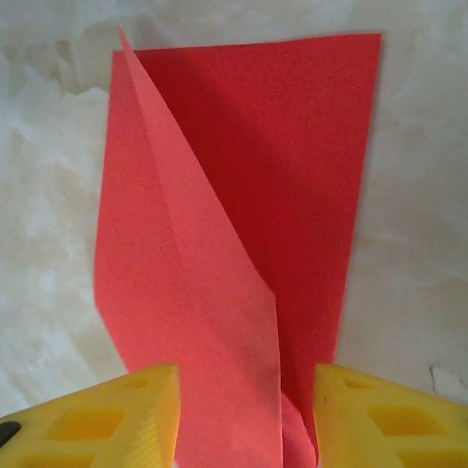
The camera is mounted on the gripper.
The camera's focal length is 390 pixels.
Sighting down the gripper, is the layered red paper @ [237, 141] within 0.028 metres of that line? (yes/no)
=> no
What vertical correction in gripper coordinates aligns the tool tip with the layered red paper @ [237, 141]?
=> up: 0.048 metres
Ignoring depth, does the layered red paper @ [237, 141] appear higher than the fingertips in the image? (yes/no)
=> yes
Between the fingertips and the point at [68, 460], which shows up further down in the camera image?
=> the point at [68, 460]
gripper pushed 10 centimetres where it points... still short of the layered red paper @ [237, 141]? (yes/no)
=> no
